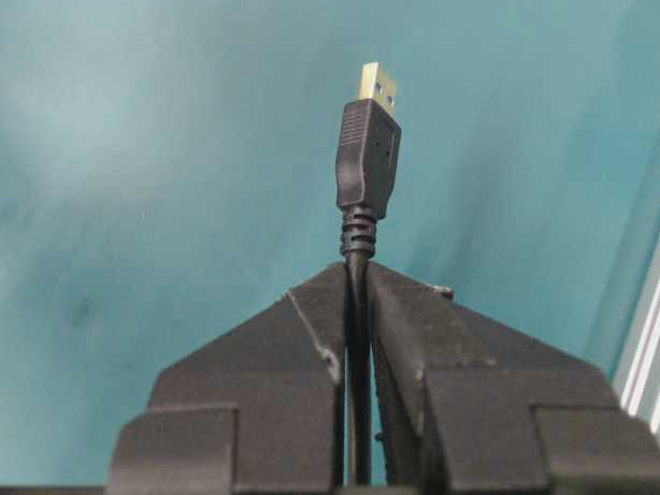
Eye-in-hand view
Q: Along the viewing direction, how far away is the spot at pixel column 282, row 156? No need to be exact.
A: 22 cm
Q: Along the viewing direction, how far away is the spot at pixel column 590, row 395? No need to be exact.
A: 8 cm
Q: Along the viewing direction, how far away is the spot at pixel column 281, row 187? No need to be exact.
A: 21 cm
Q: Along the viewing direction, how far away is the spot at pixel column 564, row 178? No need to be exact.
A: 23 cm
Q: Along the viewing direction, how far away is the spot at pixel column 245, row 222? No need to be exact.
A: 21 cm
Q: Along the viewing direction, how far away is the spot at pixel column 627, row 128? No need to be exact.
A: 24 cm
